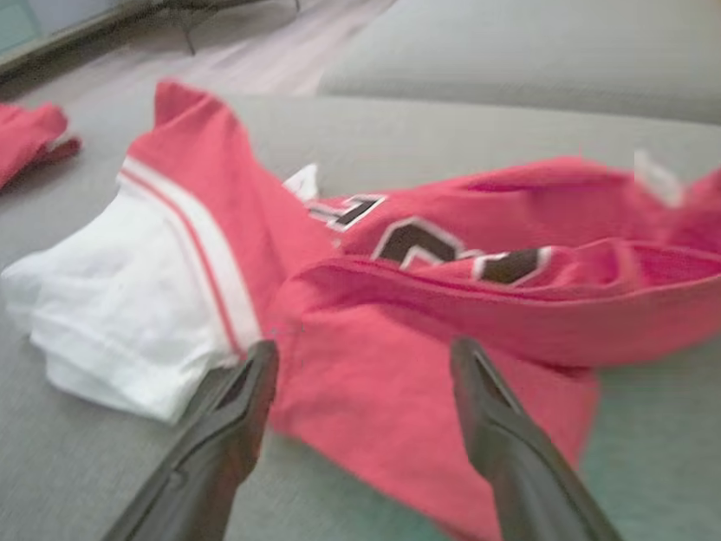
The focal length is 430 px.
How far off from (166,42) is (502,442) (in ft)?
8.523

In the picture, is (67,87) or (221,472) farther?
(67,87)

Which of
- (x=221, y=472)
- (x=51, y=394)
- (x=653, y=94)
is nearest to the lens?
(x=221, y=472)

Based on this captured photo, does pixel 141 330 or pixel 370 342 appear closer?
pixel 370 342

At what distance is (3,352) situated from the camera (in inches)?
8.99

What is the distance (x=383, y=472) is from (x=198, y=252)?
13.4 cm

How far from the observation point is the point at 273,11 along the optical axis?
240.5 centimetres

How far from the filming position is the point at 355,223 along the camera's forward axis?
0.675 ft

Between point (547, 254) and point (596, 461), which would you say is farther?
point (547, 254)

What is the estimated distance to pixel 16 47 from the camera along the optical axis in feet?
5.924

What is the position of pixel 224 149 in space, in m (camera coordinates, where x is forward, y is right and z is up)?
(0.241, -0.074, 0.065)

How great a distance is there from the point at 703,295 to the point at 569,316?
39 millimetres

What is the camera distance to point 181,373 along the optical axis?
18.3 cm

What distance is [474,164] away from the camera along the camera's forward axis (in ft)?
0.960

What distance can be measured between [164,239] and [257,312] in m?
0.071

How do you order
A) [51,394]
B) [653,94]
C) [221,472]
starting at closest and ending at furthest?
[221,472] < [51,394] < [653,94]

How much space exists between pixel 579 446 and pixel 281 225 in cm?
14.8

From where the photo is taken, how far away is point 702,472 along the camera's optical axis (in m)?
0.137

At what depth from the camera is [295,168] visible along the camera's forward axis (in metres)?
0.314

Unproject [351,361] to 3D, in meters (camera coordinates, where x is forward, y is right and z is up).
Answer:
(0.144, -0.003, -0.031)

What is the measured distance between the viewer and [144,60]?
2033 millimetres

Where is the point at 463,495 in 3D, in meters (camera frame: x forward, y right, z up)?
(0.120, 0.031, -0.067)

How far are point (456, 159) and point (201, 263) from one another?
185 millimetres
